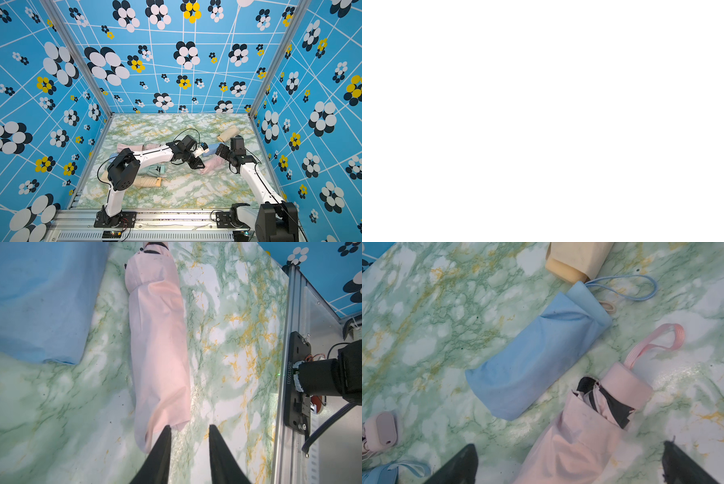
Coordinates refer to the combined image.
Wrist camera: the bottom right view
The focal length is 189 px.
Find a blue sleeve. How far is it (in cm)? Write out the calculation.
Location: (538, 355)
Edge pixels: (482, 402), (599, 303)
Size in the image = sqrt((599 - 482)^2 + (402 - 303)^2) = 153 px
Actual size ≈ 15.5 cm
Depth = focal length * actual size / size in the image = 189 * 15.5 / 153 = 19.1 cm
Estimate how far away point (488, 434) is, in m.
0.240
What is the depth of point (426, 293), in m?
0.323
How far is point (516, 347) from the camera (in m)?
0.193
